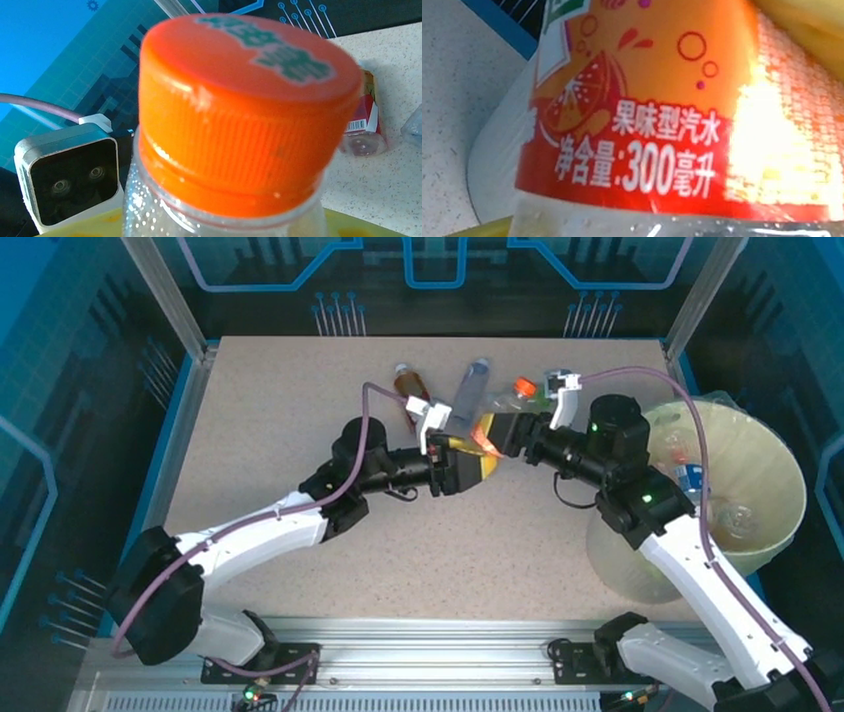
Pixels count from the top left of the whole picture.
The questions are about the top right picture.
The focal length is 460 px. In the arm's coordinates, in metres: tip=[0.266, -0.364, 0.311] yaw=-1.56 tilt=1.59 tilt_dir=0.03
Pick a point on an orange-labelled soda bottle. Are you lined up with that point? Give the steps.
Orange-labelled soda bottle: at (655, 79)
Going straight down, the gripper lands at: (683, 235)
Gap right in the picture ≈ -0.031 m
Gap up in the picture ≈ -0.017 m (measured parallel to the ground, though from here the point appears above the landing spot)
Picture right, in the arm's axes = (cos(yaw), sin(yaw)) = (cos(-1.56), sin(-1.56)) = (0.011, -1.000)
Picture up, in the arm's axes = (-sin(yaw), cos(yaw)) = (1.000, 0.011)
Move = gap right × picture right + gap up × picture up = -0.031 × (0.011, -1.000) + (-0.017) × (1.000, 0.011) = (-0.017, 0.031) m
Goal = tip + move = (0.266, -0.364) + (-0.017, 0.031) = (0.249, -0.333) m
Distance to move = √((-0.017)² + 0.031²) = 0.035 m
Lined up (within 0.02 m)? 0.035 ≥ 0.02, so no
